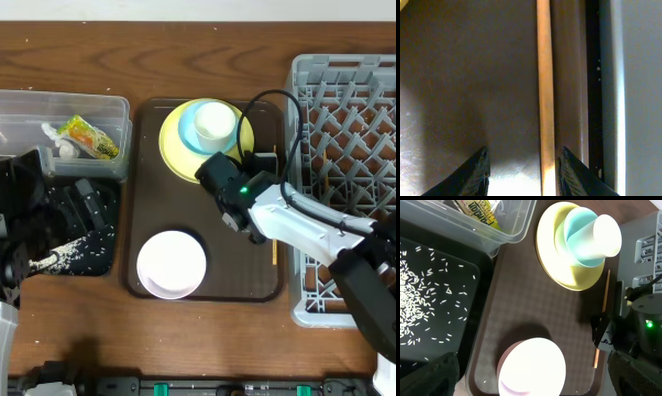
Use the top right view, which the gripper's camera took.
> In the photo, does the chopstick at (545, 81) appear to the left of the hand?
No.
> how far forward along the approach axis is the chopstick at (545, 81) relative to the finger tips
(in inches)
Roughly 0.9 in.
